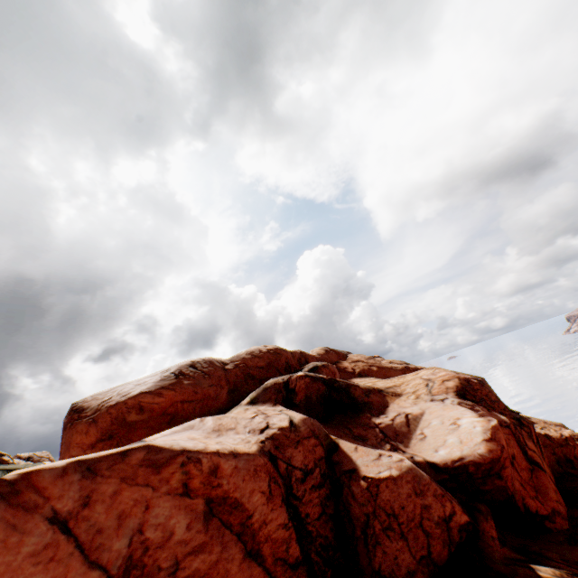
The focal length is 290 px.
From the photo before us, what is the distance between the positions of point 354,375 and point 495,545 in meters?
21.9

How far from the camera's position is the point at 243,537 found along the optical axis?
11.5m

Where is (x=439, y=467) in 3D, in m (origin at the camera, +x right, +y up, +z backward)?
(8.24, -9.77, -15.83)

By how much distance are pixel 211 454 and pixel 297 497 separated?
4.85 metres

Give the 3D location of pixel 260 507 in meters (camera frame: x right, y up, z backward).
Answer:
(-1.22, -9.35, -12.39)

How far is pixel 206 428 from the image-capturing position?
1702cm

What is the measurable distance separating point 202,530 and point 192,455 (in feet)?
8.58

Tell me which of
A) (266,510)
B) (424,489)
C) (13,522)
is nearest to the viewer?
(13,522)

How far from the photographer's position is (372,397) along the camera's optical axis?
2359cm

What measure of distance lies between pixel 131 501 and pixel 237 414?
8.94 meters

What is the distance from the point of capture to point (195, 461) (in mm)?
12109

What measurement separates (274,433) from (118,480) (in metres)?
7.72

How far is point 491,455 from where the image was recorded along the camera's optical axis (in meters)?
15.0

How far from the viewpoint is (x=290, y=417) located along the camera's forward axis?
1767 centimetres

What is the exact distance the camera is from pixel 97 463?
10664mm

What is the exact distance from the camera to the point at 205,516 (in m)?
11.4

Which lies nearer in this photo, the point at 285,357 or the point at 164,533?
the point at 164,533

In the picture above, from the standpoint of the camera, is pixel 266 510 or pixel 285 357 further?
pixel 285 357

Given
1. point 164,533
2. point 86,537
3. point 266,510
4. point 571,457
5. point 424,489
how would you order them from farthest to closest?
point 571,457 > point 424,489 > point 266,510 > point 164,533 > point 86,537

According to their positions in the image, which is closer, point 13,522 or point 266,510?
point 13,522

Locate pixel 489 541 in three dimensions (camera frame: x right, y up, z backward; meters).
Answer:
(8.74, -11.03, -12.63)

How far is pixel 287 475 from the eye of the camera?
14.2 meters

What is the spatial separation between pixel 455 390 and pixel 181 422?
830 inches
